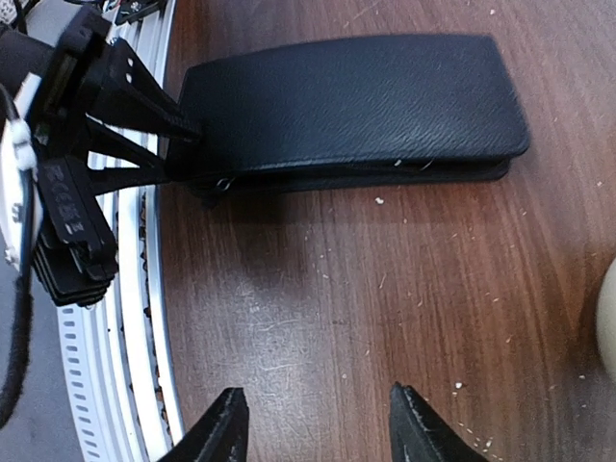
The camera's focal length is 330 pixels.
From the camera's viewpoint, the closer of the metal rail seen at (125, 366) and the point at (576, 192) is the point at (576, 192).
From the camera's viewpoint, the closer of the case seen at (356, 96) and the point at (146, 202) is the case seen at (356, 96).
From the camera's viewpoint, the closer of the point at (183, 188) and the point at (195, 170) is the point at (195, 170).
From the viewpoint of this photo, the point at (162, 421) is 0.196 m away.
